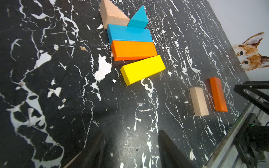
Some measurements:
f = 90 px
Input: After going 5 cm forward, am I still short of the skewed yellow bar at (142, 69)?
Output: yes
Input: Would you say the end effector should go up or down, in its camera view, to point directly at the orange bar at (133, 50)?
Output: up
Input: How big is the sideways gap from the hand to the wood triangle at (111, 14), and which way? Measure in centimeters. A rough figure will do.
Output: left 3 cm
